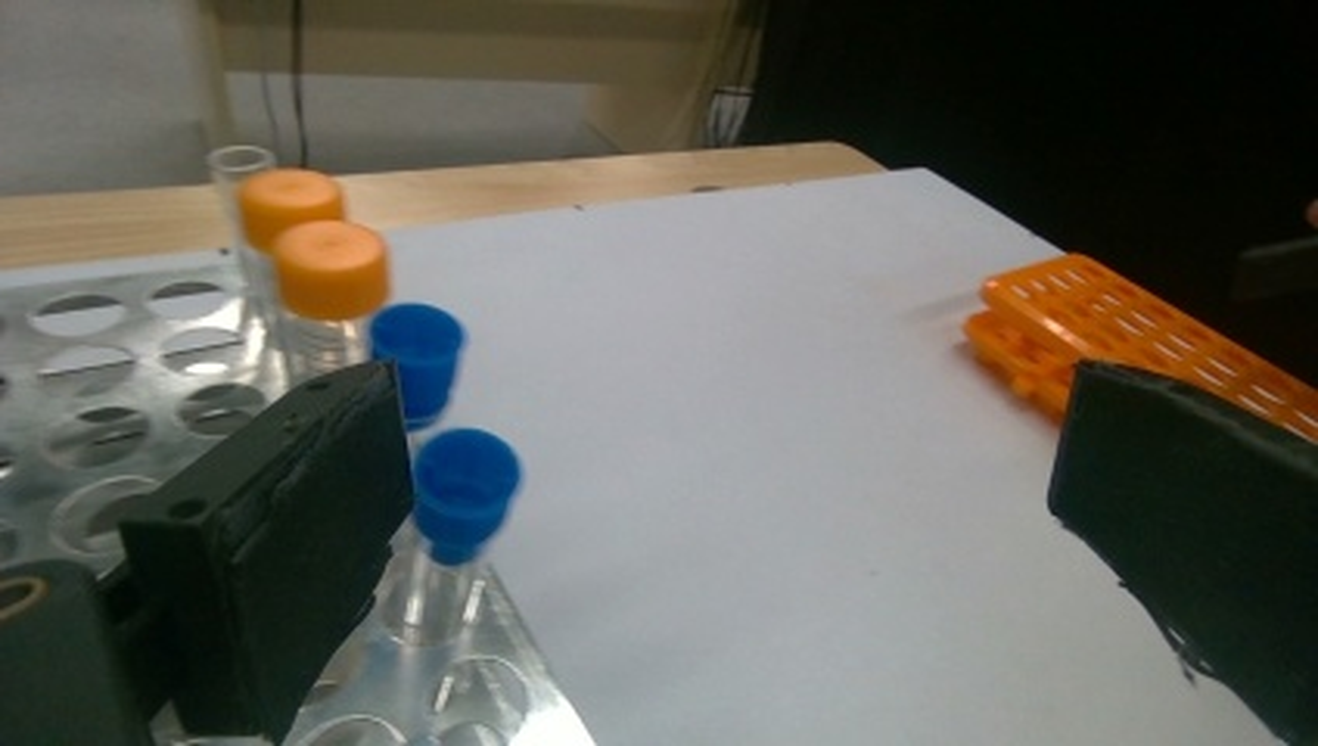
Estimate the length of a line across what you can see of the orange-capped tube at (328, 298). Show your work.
Real size ≈ 1.9 cm
Edges: (285, 303), (387, 292)
Size in the image = √((387 − 285)² + (303 − 292)²) = 103 px
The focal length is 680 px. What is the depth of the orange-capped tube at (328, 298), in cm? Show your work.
Distance from the camera = focal length × real size / size in the image = 680 × 1.9 / 103 = 12.5 cm
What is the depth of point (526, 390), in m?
0.298
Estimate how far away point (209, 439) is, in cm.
15.5
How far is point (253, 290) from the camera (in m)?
0.191
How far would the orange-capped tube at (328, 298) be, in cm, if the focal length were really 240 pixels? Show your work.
Distance from the camera = focal length × real size / size in the image = 240 × 1.9 / 103 = 4.4 cm
